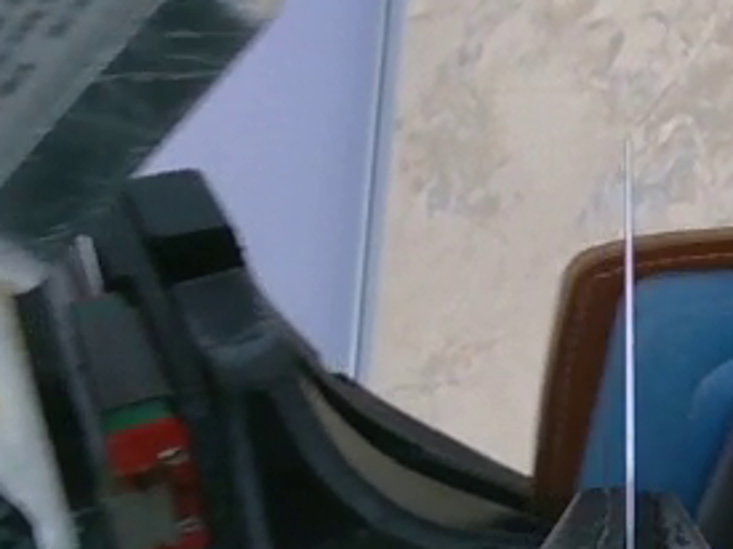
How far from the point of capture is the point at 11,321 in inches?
4.78

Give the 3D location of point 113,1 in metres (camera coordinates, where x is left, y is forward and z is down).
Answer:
(0.021, 0.107, -0.023)

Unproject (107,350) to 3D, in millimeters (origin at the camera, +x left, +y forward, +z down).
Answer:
(29, 143, 9)

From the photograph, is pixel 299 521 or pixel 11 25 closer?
pixel 11 25

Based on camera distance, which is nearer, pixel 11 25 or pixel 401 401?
pixel 11 25

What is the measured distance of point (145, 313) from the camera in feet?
0.491

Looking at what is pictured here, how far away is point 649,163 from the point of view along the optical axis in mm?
479

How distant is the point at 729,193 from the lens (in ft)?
1.416

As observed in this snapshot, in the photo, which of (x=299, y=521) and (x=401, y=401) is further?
(x=401, y=401)

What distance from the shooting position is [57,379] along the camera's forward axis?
0.450ft

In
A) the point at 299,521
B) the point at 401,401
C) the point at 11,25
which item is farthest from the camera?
the point at 401,401

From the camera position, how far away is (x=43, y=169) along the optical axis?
0.372 feet

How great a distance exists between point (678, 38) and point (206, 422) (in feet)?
1.268

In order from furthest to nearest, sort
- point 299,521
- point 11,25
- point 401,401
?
point 401,401, point 299,521, point 11,25

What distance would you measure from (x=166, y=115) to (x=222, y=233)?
0.053 m

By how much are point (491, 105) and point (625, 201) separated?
135 mm

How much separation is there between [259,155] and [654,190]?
0.348 meters

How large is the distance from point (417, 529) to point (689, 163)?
0.322 m

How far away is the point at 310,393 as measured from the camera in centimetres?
14.8

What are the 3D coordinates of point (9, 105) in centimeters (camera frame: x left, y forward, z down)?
(2.9, 10.9, -1.4)

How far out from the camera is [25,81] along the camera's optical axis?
109mm

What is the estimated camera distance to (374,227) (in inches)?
29.20
